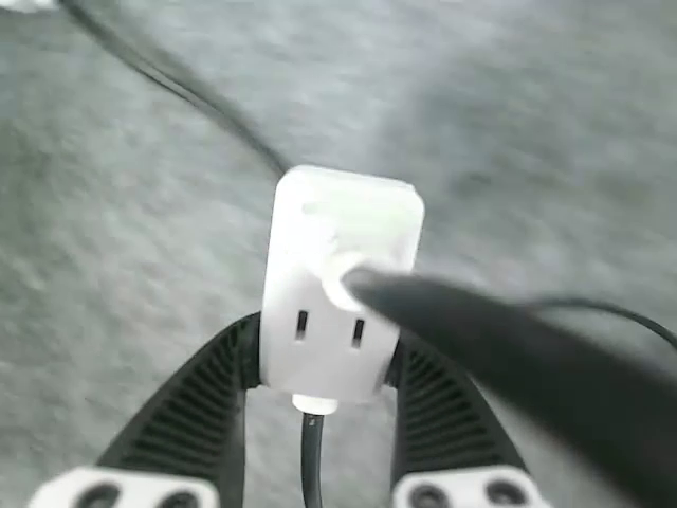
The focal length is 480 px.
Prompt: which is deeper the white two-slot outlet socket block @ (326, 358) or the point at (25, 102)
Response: point at (25, 102)

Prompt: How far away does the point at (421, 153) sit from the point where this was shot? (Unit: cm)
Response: 17.3

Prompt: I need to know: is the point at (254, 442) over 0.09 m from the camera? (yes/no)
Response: yes

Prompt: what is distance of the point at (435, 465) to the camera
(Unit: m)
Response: 0.081

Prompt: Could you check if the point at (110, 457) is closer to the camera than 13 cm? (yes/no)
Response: yes

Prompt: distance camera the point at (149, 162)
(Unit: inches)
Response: 6.9

